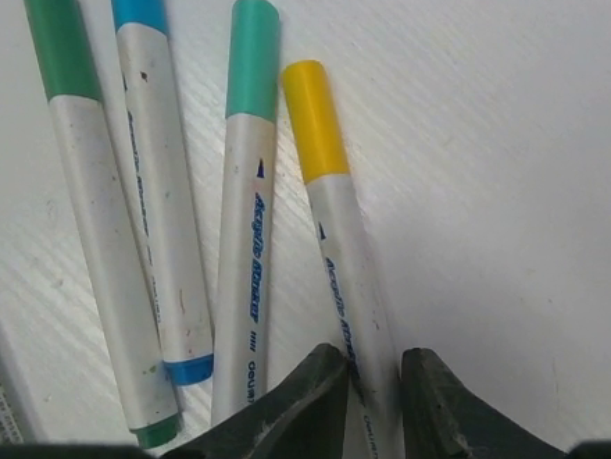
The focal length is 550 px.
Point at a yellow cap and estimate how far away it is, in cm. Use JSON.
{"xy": [307, 91], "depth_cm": 14.0}
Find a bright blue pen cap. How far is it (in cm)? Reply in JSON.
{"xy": [140, 4], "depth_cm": 13.7}
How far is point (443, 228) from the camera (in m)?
0.15
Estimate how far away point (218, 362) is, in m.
0.14
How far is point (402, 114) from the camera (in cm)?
15.0
